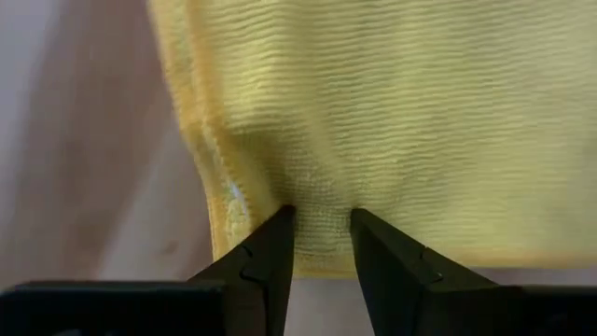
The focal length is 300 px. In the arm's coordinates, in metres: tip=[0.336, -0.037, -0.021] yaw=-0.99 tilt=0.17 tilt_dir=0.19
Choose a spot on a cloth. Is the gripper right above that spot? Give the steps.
Cloth: at (401, 107)
Spot straight below the gripper: (328, 223)
Offset right in the picture ≈ 0.023 m
Offset up in the picture ≈ 0.040 m
Picture right, in the arm's axes = (cos(yaw), sin(yaw)) = (cos(-0.99), sin(-0.99)) = (0.549, -0.836)
Picture up, in the arm's axes = (-sin(yaw), cos(yaw)) = (0.836, 0.549)
Move = offset right × picture right + offset up × picture up = 0.023 × (0.549, -0.836) + 0.040 × (0.836, 0.549) = (0.046, 0.003) m
Target = tip + move = (0.336, -0.037) + (0.046, 0.003) = (0.382, -0.034) m
Distance to move = √(0.046² + 0.003²) = 0.046 m
Lined up (within 0.02 m)? 0.046 ≥ 0.02, so no
